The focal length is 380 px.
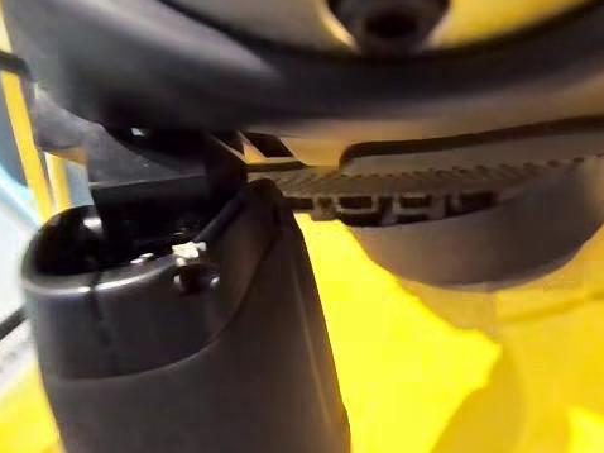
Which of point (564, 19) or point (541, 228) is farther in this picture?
point (541, 228)

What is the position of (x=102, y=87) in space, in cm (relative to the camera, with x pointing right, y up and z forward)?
(-3.1, 2.1, 6.5)

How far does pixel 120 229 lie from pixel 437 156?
0.182ft

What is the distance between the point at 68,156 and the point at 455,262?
5.20 inches

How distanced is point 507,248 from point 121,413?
13.5cm

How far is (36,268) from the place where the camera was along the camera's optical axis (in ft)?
0.18

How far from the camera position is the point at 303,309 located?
2.71 inches

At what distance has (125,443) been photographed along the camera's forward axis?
54 mm

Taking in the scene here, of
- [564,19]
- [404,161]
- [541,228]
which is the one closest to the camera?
[564,19]

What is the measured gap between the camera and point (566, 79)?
4.9 centimetres

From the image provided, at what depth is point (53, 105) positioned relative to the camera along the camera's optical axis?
0.236 ft

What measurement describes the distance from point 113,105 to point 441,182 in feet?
0.21

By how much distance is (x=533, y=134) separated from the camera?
0.06 metres

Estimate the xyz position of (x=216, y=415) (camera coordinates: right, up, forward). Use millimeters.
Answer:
(-12, -27, 55)

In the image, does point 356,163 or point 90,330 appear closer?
point 90,330

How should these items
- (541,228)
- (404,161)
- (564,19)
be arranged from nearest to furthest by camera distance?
(564,19)
(404,161)
(541,228)

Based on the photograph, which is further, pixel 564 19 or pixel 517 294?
pixel 517 294

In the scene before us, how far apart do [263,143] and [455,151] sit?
35mm

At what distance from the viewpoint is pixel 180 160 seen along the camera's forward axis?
65 millimetres

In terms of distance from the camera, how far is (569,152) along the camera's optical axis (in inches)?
2.57

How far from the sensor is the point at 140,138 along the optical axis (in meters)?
0.07

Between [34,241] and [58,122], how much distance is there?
0.074 ft

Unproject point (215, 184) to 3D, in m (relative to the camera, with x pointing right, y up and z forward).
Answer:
(-0.014, 0.007, 0.065)
